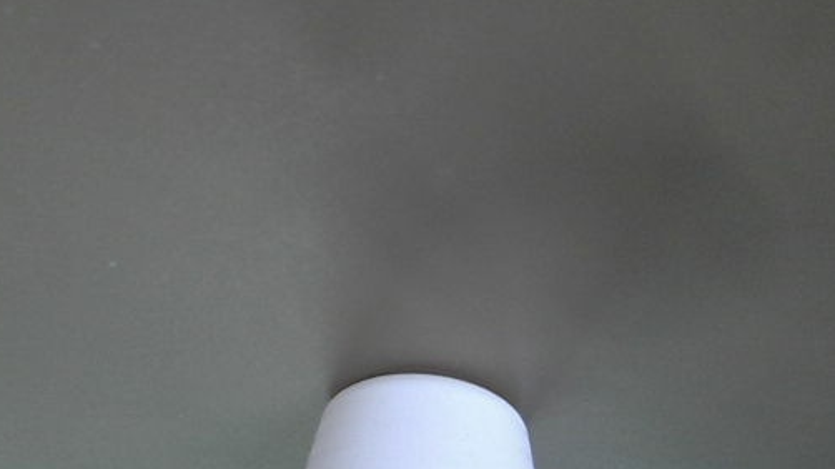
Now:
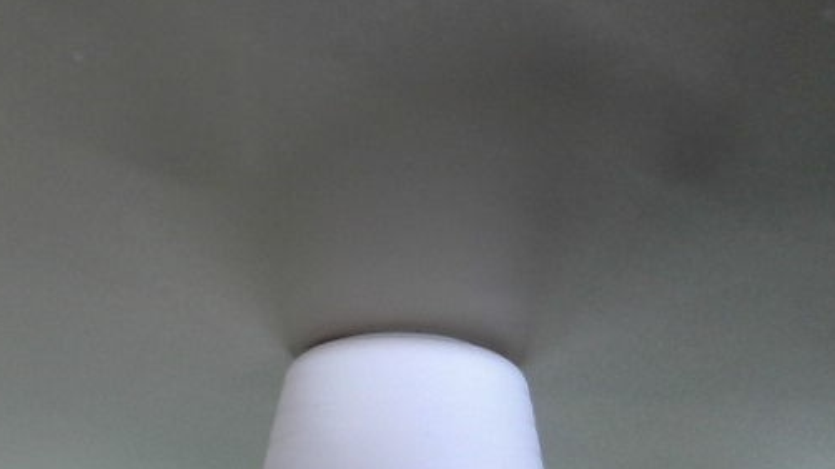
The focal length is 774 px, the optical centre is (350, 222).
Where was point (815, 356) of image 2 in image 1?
[749, 446]
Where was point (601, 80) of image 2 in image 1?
[703, 166]
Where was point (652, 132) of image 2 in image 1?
[717, 212]
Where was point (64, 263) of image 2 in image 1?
[207, 257]
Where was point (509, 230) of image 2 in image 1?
[583, 281]
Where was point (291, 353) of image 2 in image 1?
[332, 389]
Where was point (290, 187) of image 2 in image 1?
[448, 213]
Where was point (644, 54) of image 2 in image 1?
[736, 152]
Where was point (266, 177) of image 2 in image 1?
[436, 201]
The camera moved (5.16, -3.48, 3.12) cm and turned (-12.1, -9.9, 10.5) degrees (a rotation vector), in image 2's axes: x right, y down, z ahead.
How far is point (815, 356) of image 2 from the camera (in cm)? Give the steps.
In image 1: (749, 446)
Lens distortion: small
With the camera's turn undone = (749, 446) rotated by (12.1, 9.9, -10.5) degrees = (944, 198)
Shift in y = 198 - 356 = -158 px
Pixels from centre = 198 - 222 = -24 px
Depth = (focal length * move down - pixels from centre * move ahead) / shift = (774 * (-3.48) - (-24) * 3.12) / (-158) = (-2693.52 - (-74.88)) / (-158) = -2618.64 / (-158) = 16.6 cm
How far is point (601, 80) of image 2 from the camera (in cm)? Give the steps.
In image 1: (703, 166)
Lens distortion: small
With the camera's turn undone = (703, 166) rotated by (12.1, 9.9, -10.5) degrees = (868, -107)
Shift in x = 868 - 601 = 267 px
Pixels from centre = 868 - 350 = 518 px
Depth = (focal length * move right - pixels from centre * move ahead) / shift = (774 * 5.16 - 518 * 3.12) / 267 = (3993.84 - 1616.16) / 267 = 2377.68 / 267 = 8.9 cm
